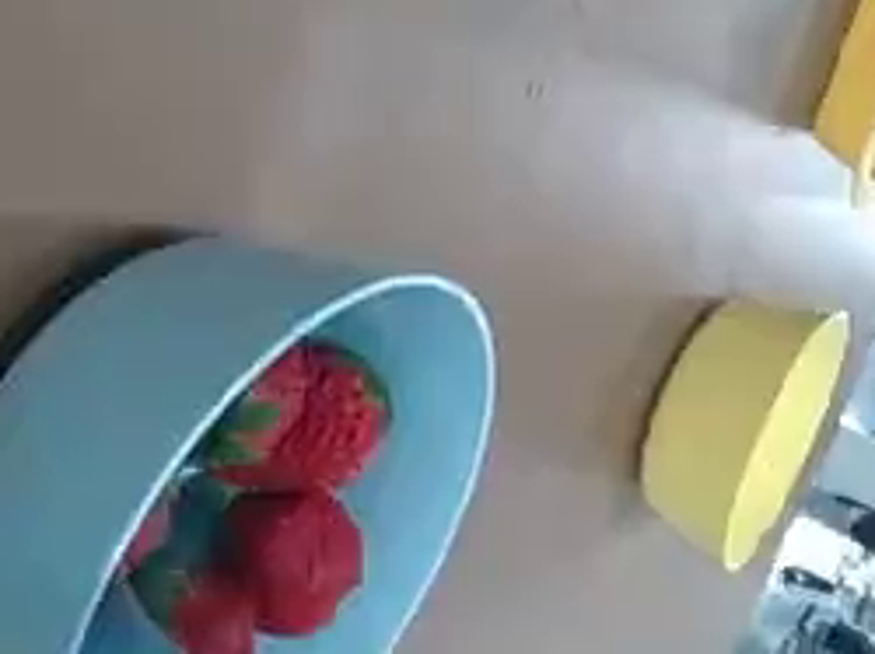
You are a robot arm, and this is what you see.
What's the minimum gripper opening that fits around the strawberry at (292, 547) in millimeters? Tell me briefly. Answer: About 29 mm across.
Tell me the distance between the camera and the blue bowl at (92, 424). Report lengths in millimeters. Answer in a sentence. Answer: It's roughly 202 mm from the lens.
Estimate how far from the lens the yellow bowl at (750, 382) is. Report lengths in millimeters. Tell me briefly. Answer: Close to 527 mm.
